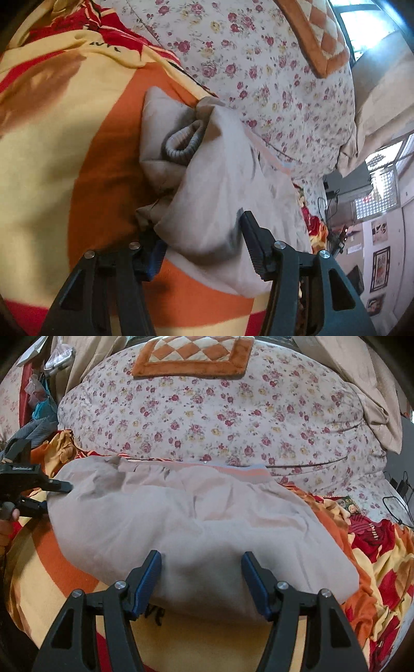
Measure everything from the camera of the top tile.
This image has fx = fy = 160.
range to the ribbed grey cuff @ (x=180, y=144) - 12 centimeters
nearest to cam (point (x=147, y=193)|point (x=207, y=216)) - point (x=207, y=216)
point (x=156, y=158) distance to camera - 12 centimeters
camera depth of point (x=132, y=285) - 5 centimeters
